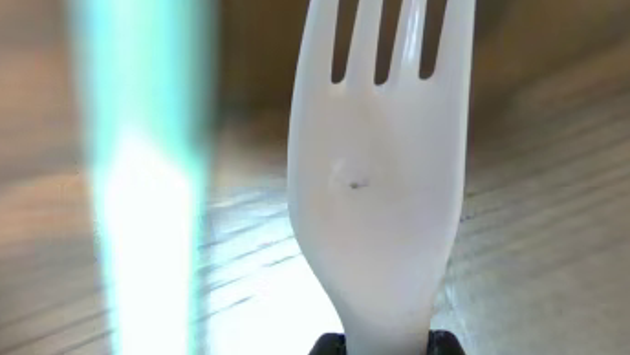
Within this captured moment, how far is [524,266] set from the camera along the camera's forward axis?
0.463 feet

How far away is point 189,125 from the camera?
0.140 meters

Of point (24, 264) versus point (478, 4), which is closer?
point (478, 4)

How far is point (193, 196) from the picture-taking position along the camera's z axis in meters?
0.144

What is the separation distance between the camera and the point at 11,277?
0.505 feet

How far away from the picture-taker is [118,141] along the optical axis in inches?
5.62

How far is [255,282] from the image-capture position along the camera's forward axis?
14.8cm

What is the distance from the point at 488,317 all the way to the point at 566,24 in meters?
0.073

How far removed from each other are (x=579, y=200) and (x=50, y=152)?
12.5cm

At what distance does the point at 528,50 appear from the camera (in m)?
0.128

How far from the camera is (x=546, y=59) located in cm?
12.8

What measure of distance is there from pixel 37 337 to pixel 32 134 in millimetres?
52

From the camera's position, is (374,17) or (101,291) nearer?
(374,17)

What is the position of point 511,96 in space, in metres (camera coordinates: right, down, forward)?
(0.045, -0.019, 0.131)

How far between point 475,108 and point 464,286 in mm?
44

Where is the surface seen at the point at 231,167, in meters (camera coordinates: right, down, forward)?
(-0.019, -0.002, 0.142)

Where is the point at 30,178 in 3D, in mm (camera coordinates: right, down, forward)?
(-66, 0, 147)

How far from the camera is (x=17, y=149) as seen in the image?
0.477 feet

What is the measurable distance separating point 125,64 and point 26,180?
3.7cm
